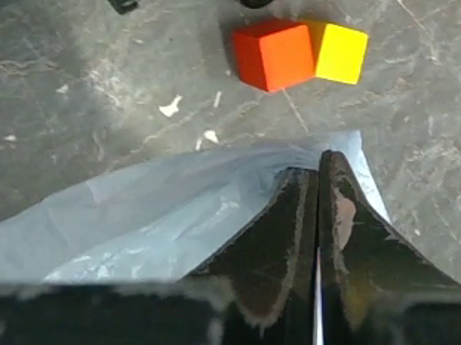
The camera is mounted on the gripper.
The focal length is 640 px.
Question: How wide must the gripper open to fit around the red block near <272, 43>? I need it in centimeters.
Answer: 3.3 cm

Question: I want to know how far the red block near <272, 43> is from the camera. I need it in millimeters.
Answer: 276 mm

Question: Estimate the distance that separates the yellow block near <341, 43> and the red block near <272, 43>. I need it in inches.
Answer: 1.5 in

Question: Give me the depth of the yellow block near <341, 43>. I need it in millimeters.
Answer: 298 mm

